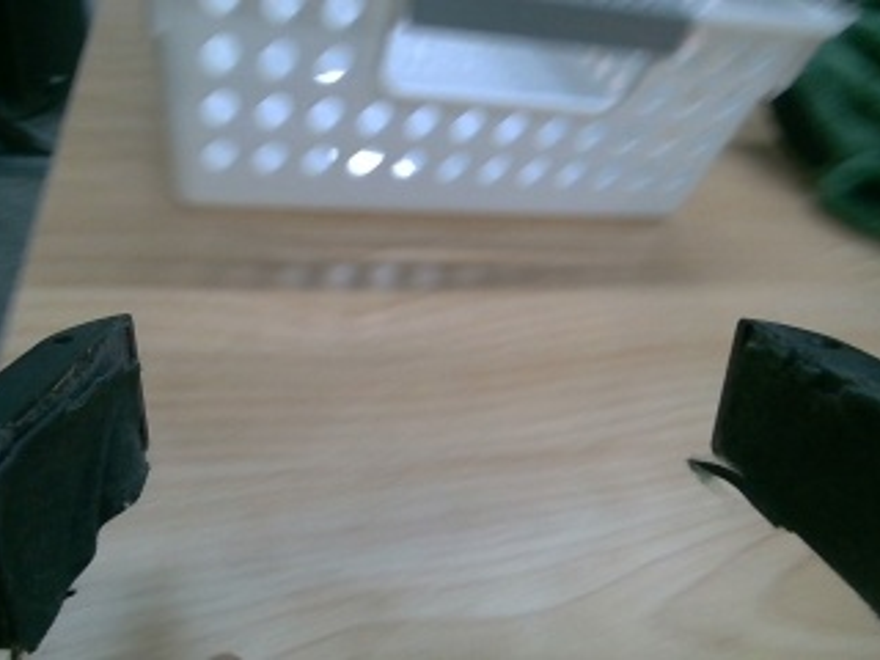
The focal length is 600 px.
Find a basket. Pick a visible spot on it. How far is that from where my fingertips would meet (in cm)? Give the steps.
Where the fingertips would meet: at (419, 369), depth ≈ 11.4 cm
Basket: at (474, 152), depth ≈ 19.7 cm
Ahead = object depth - fingertip depth = 19.7 - 11.4 = 8.3 cm
Right of the fingertips ≈ 2.5 cm
Down from the fingertips ≈ -6.6 cm
Distance = √(ahead² + right² + down²) = √(8.3² + 2.5² + (-6.6)²) = 10.9 cm
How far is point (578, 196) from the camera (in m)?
0.219
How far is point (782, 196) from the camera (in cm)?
27.4
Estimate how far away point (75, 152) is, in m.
0.209
